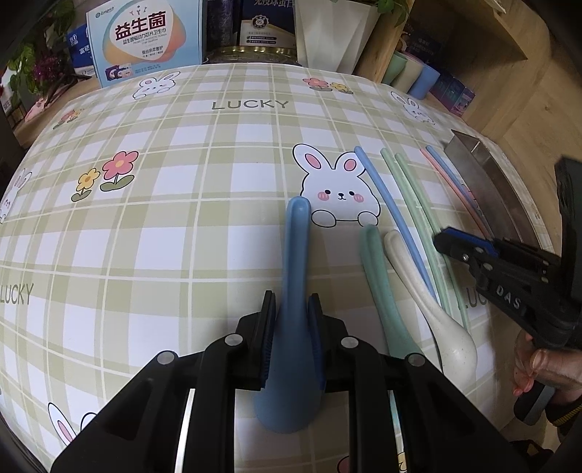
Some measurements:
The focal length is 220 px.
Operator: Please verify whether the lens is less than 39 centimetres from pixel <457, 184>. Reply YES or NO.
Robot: YES
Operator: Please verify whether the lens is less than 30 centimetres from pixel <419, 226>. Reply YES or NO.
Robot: YES
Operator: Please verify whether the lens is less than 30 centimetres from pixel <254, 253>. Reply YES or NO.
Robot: YES
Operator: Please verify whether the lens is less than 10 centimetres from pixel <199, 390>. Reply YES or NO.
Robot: YES
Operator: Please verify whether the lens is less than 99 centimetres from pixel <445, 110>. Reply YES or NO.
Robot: YES
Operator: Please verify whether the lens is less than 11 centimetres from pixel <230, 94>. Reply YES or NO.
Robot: NO
